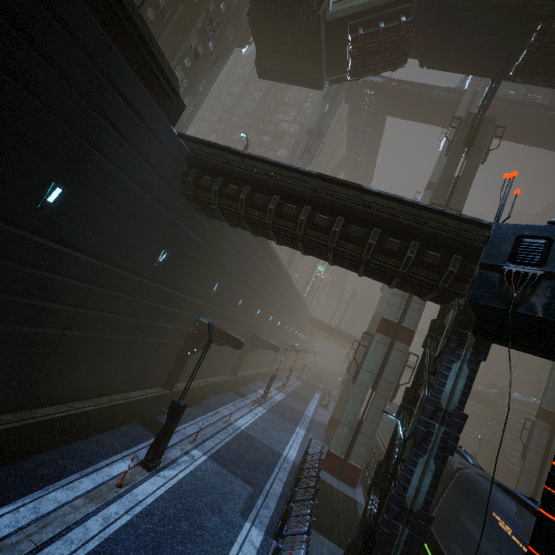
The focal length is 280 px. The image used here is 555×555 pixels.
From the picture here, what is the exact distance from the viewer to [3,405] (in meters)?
9.57

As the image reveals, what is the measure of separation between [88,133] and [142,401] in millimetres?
12812

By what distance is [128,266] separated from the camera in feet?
40.0

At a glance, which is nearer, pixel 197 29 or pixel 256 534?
pixel 256 534

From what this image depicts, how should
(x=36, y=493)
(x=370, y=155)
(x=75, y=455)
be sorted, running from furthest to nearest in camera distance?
(x=370, y=155)
(x=75, y=455)
(x=36, y=493)

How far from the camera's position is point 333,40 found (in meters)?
20.5

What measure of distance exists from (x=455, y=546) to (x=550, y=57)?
2571 centimetres

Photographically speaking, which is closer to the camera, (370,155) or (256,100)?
(370,155)

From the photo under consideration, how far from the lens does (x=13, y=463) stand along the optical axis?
26.0 feet

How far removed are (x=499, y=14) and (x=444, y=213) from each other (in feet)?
59.2

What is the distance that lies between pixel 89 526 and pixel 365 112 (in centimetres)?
4990

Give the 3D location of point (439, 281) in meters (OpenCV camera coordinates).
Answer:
(5.52, 0.15, 9.75)

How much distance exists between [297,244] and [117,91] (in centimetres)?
812

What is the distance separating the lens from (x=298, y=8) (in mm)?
19071

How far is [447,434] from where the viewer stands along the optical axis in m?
8.50

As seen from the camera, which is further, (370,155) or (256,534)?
(370,155)

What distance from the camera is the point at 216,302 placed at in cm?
2103

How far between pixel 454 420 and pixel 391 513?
10.7 ft

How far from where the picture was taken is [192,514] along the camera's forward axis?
9166 mm

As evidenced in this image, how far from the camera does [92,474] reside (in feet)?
29.0

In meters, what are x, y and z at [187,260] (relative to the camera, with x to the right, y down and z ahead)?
(-5.03, -0.94, 15.89)

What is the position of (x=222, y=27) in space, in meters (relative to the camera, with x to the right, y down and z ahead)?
(-4.69, -21.29, 24.24)

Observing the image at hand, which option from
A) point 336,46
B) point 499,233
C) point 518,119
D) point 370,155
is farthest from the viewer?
point 370,155
